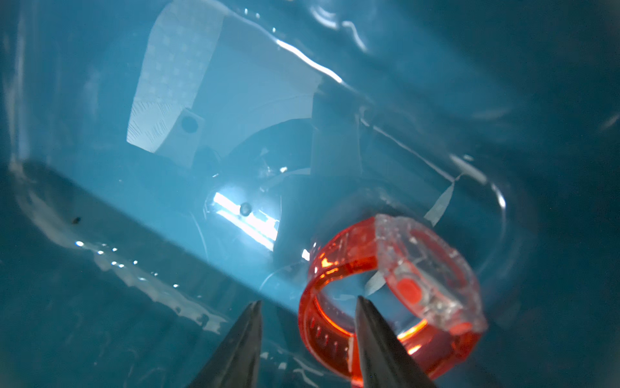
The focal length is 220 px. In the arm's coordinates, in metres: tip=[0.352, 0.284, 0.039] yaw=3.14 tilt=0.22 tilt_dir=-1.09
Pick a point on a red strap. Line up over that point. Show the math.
Red strap: pixel (322, 262)
Spot straight below the gripper: (308, 314)
Gap right in the image ≈ 0.006 m
Gap up in the image ≈ 0.025 m
Image right, in the arm's axes = (cos(yaw), sin(yaw)) = (cos(3.14), sin(3.14)) = (-1.000, 0.002)
Image up, in the arm's axes = (-sin(yaw), cos(yaw)) = (-0.002, -1.000)
Move = gap right × image right + gap up × image up = 0.006 × (-1.000, 0.002) + 0.025 × (-0.002, -1.000) = (-0.006, -0.025) m
Target = tip + move = (0.352, 0.284) + (-0.006, -0.025) = (0.346, 0.259) m
Distance to move = √((-0.006)² + (-0.025)²) = 0.026 m
Lined up to begin with (within 0.02 m)? 0.026 ≥ 0.02, so no
